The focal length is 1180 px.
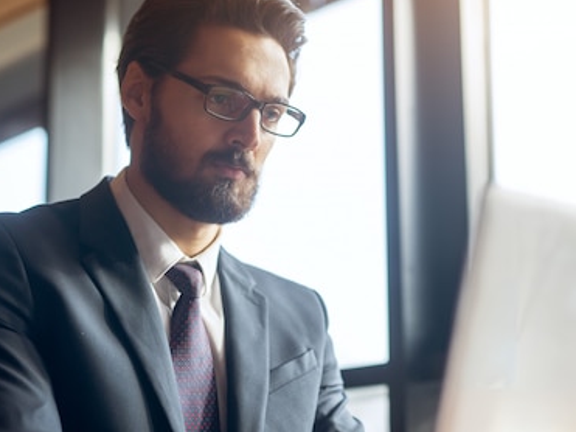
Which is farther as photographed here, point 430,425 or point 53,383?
point 430,425

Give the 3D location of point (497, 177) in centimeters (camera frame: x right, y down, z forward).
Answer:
(48, -9, 266)

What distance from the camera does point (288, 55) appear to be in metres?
1.82

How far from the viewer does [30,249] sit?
1.49m

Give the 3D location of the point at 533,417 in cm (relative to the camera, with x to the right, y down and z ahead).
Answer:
(17, 14, 80)

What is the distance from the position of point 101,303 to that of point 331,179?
154 centimetres

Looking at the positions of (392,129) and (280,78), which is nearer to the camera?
(280,78)

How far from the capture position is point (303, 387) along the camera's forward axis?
5.54ft

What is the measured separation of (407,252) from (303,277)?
0.49 m

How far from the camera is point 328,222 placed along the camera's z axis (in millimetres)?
2986

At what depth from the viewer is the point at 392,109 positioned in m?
2.70

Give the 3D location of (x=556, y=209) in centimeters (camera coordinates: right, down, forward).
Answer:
(19, 0, 82)

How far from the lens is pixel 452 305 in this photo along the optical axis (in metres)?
2.63

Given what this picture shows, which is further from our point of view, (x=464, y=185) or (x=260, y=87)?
(x=464, y=185)

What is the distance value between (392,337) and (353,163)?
1.73ft

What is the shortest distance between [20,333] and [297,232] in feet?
5.64

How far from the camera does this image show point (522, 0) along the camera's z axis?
2678 mm

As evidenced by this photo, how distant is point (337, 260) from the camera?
2.96 metres

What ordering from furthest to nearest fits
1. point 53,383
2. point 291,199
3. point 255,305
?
point 291,199
point 255,305
point 53,383

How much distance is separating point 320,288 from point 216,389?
4.69 feet

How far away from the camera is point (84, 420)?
143 centimetres

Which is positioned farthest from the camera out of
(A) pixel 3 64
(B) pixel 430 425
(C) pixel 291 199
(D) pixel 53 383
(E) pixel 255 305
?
(A) pixel 3 64

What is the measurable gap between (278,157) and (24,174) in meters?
1.52
